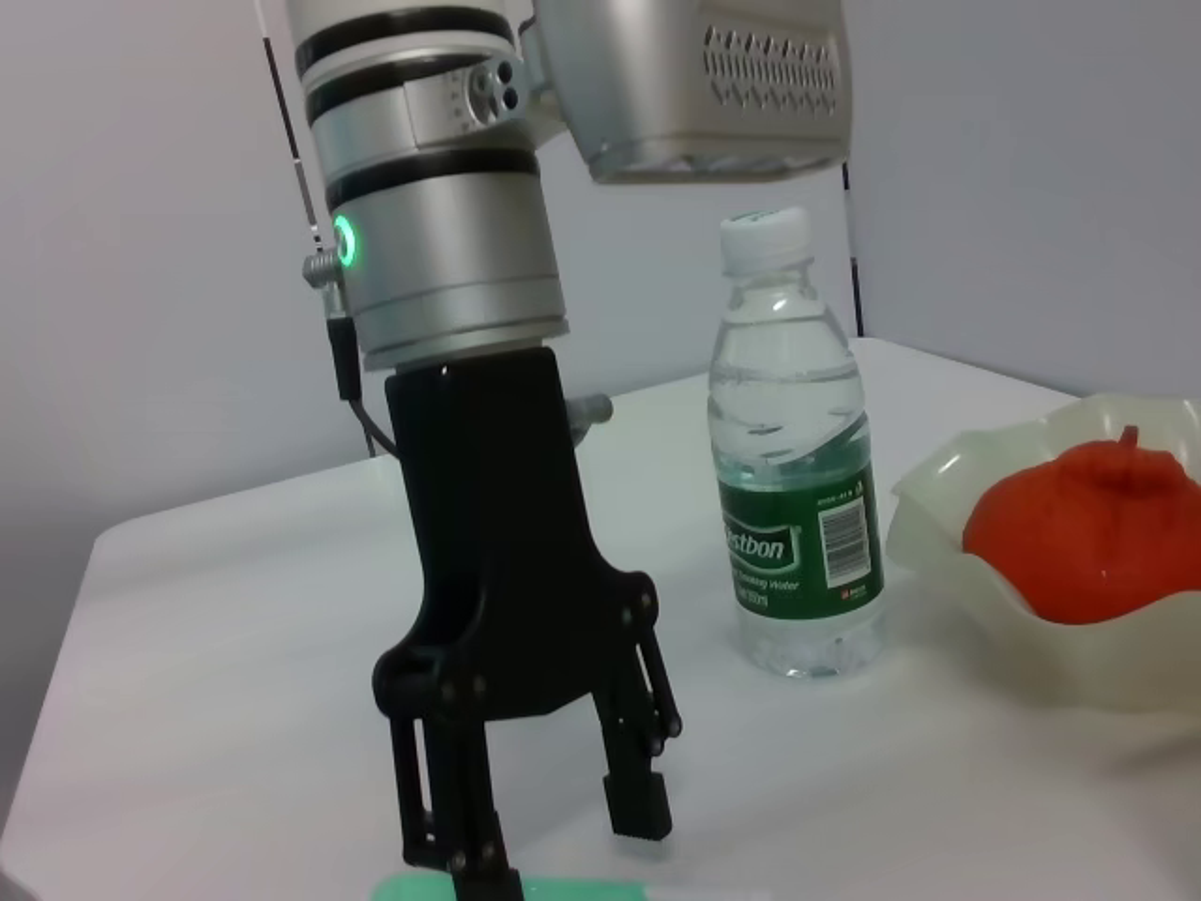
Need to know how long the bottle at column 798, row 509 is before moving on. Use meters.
Estimated 0.178 m.
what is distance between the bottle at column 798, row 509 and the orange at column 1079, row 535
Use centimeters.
Roughly 10.5 cm.
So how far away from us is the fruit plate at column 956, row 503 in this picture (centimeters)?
Close to 48.9 cm.
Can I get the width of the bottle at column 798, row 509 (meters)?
That'd be about 0.058 m.
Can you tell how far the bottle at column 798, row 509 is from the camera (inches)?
About 16.3 in.
